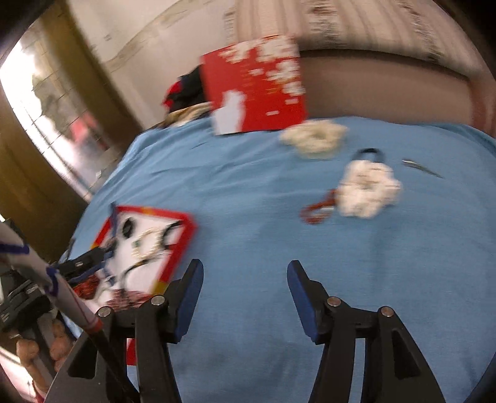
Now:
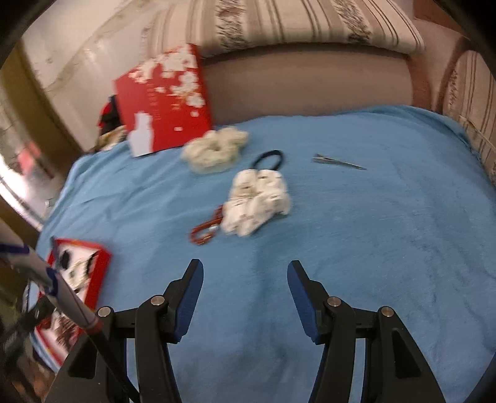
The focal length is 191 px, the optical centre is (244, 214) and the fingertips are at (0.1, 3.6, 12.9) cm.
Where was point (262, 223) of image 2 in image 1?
[382, 208]
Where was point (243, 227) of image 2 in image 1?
[367, 210]
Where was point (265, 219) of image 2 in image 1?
[384, 205]
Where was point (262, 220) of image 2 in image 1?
[382, 206]
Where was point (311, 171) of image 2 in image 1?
[399, 172]
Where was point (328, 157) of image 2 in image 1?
[414, 162]
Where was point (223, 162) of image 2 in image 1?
[326, 150]
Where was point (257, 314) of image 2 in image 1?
[375, 291]
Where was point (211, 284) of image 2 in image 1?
[329, 262]
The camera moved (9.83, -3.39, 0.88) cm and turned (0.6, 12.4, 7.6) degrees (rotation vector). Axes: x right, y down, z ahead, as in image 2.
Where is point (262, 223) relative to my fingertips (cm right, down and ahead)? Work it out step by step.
In image 1: (382, 208)
Lens distortion: too large to triangulate
Estimated depth ≈ 21.4 cm
Right of the camera = (x - centre x) * depth / focal length = (262 - 244) * 21.4 / 191 = 2.0 cm
Down from the camera = (y - centre y) * depth / focal length = (223 - 214) * 21.4 / 191 = 1.0 cm
From the fingertips = (right, down, depth) - fingertips = (2.0, 1.0, 21.4) - (0.1, 3.6, 12.9) = (1.9, -2.6, 8.5) cm
Between the fingers? no
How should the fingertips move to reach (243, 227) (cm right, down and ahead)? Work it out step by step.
In image 1: (367, 210)
Lens distortion: too large to triangulate
Estimated depth ≈ 21.4 cm
Right of the camera = (x - centre x) * depth / focal length = (243 - 244) * 21.4 / 191 = -0.1 cm
Down from the camera = (y - centre y) * depth / focal length = (227 - 214) * 21.4 / 191 = 1.5 cm
From the fingertips = (right, down, depth) - fingertips = (-0.1, 1.5, 21.4) - (0.1, 3.6, 12.9) = (-0.2, -2.1, 8.5) cm
Between the fingers? no
